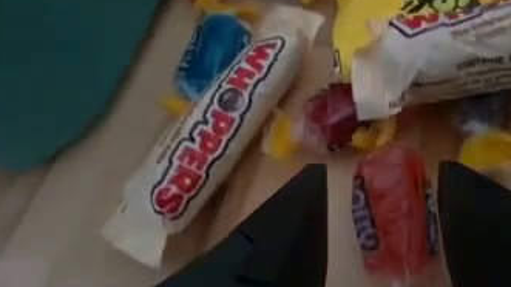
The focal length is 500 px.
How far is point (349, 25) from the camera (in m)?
0.14
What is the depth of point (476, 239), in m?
0.08
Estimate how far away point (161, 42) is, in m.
0.18
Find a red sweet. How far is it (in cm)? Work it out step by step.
Position in the image: (394, 216)
Edges: (378, 149), (410, 277)
Apparent size = sqrt((410 - 378)^2 + (277 - 149)^2) = 132 px
True size: about 3.0 cm
Distance from the camera = focal length * true size / apparent size = 500 * 3.0 / 132 = 11.4 cm
